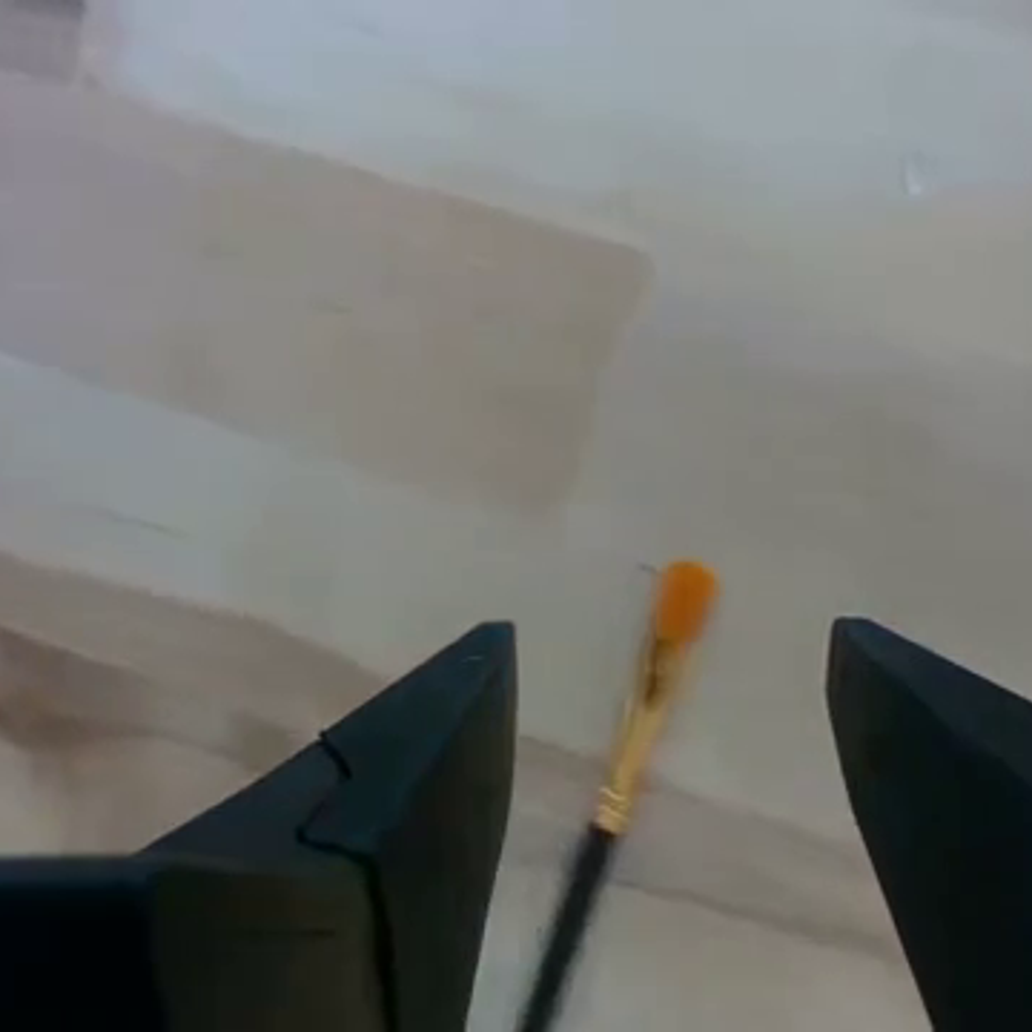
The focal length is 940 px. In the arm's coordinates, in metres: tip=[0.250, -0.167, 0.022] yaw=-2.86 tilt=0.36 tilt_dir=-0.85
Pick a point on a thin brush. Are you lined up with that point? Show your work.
Thin brush: pixel (626, 752)
Where the gripper would land: (707, 625)
Offset right in the image ≈ -0.013 m
Offset up in the image ≈ -0.019 m
Image right, in the arm's axes = (cos(yaw), sin(yaw)) = (cos(-2.86), sin(-2.86)) = (-0.961, -0.278)
Image up, in the arm's axes = (-sin(yaw), cos(yaw)) = (0.278, -0.961)
Move = offset right · image right + offset up · image up = -0.013 · (-0.961, -0.278) + (-0.019) · (0.278, -0.961) = (0.007, 0.022) m
New position = tip + move = (0.250, -0.167) + (0.007, 0.022) = (0.257, -0.145) m
Length of the move = √(0.007² + 0.022²) = 0.023 m
Lined up (within 0.02 m)? 0.023 ≥ 0.02, so no
